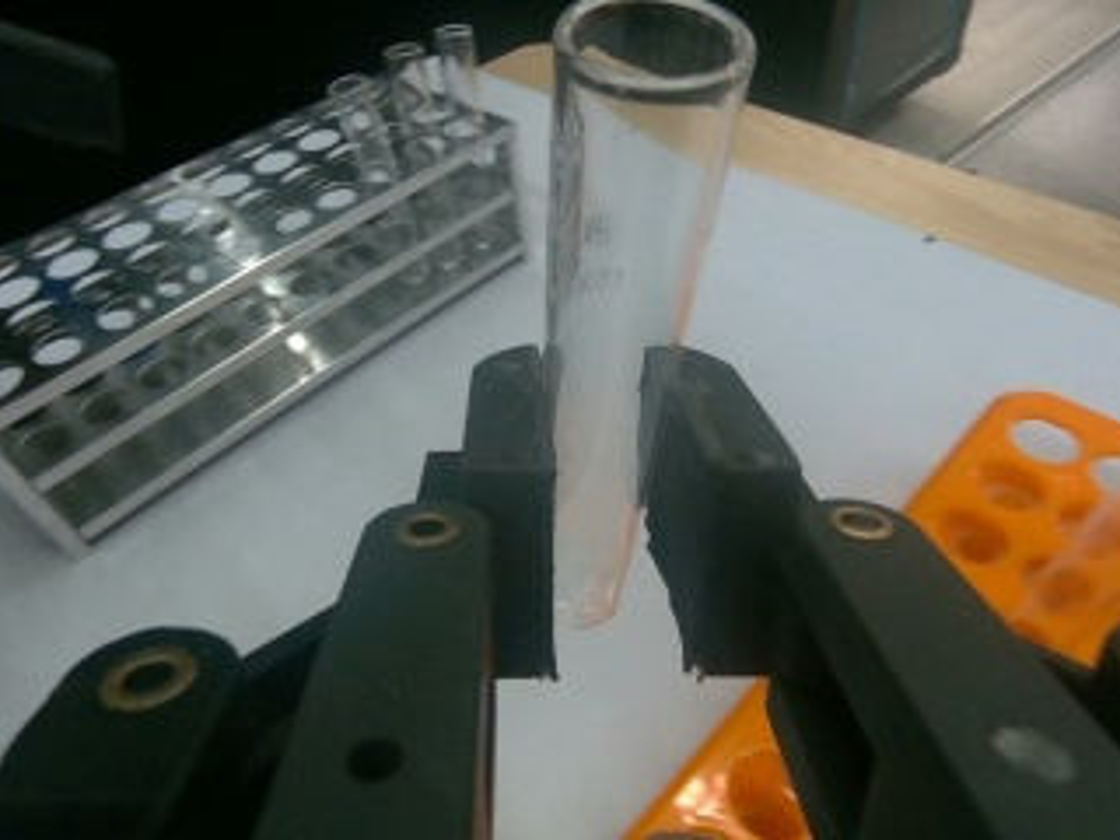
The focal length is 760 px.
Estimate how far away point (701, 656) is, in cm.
8.5
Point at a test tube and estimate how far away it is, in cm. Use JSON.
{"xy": [628, 218], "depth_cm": 6.5}
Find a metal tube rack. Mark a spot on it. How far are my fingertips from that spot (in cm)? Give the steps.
Where the fingertips would meet: pixel (601, 464), depth ≈ 11.2 cm
Metal tube rack: pixel (113, 344), depth ≈ 25.8 cm
Forward = object depth - fingertip depth = 25.8 - 11.2 = 14.6 cm
Right of the fingertips ≈ -15.5 cm
Down from the fingertips ≈ -3.2 cm
Straight-line distance = √(forward² + right² + down²) = √(14.6² + (-15.5)² + (-3.2)²) = 21.5 cm
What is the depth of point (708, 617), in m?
0.08
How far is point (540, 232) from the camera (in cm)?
40.4
